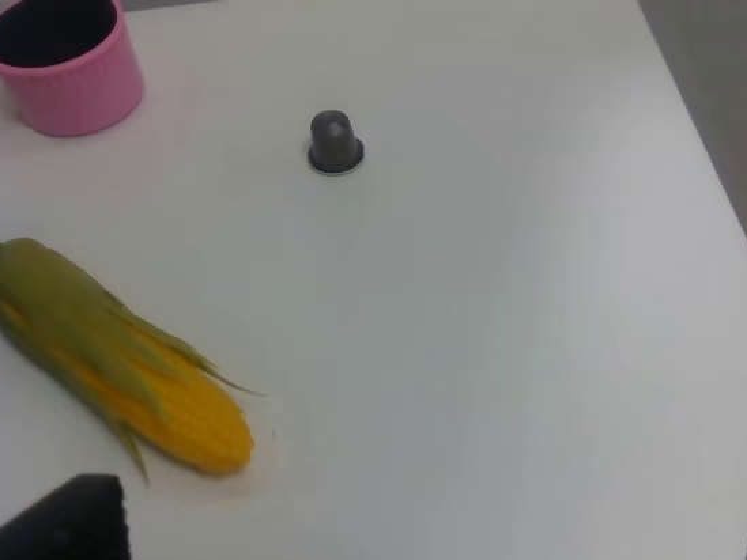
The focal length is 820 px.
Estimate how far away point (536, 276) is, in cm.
46.4
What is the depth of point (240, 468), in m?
0.405
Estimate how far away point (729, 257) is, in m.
0.464
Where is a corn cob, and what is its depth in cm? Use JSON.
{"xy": [129, 370], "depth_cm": 40.6}
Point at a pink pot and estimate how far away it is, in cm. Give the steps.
Location: (80, 95)
Opposite edges: (19, 104), (133, 53)
Span in pixels = √((133 − 19)² + (104 − 53)²) = 125 px
Real span ≈ 7.8 cm
Distance = focal length × real span ÷ span in pixels = 820 × 7.8 ÷ 125 = 51.2 cm
